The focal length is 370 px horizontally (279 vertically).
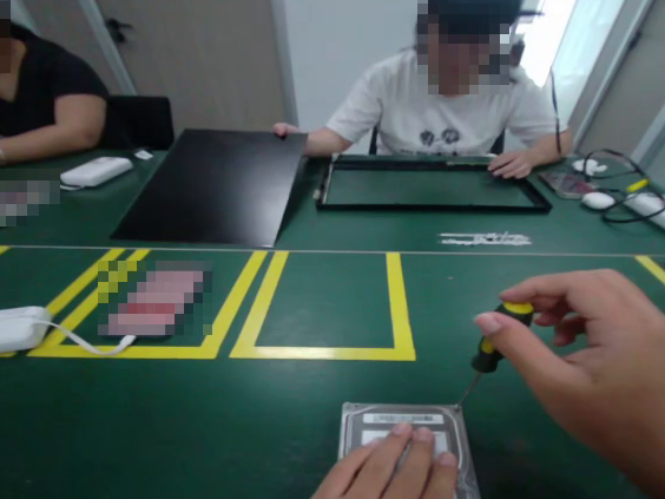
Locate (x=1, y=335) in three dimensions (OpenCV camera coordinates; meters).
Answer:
(-0.340, 0.119, 0.398)

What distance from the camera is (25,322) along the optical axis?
1.355ft

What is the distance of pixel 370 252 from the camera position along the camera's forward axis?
0.586 metres

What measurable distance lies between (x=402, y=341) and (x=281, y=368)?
0.138 meters

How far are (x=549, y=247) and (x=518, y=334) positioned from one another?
0.485 m

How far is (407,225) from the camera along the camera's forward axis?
2.243 feet

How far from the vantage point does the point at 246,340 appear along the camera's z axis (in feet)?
1.329

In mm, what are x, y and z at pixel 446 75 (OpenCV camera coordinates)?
(253, -482, 927)

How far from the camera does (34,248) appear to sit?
25.73 inches

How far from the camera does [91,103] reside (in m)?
1.198

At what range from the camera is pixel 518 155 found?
877 mm

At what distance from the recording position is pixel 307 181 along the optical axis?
37.99 inches

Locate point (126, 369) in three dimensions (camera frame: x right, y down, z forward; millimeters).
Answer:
(-211, 162, 373)

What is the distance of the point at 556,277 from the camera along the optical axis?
17.7cm
